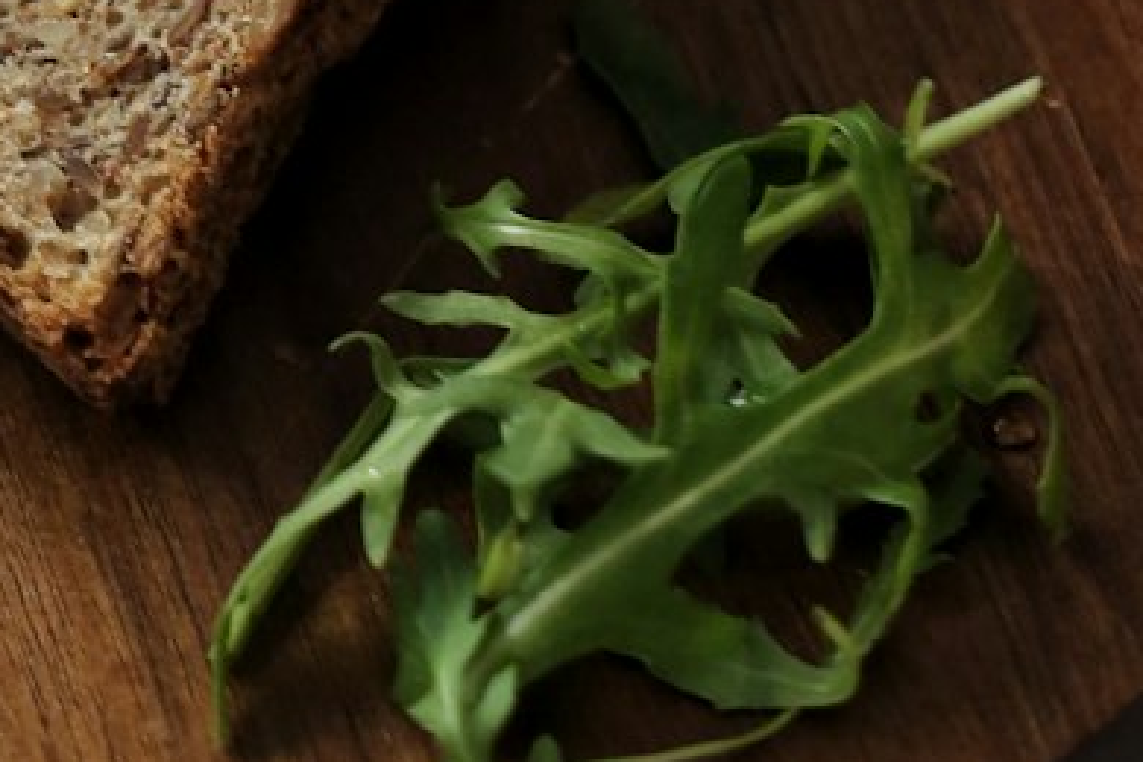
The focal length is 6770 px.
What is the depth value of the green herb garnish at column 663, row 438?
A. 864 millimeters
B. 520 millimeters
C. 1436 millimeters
B. 520 millimeters
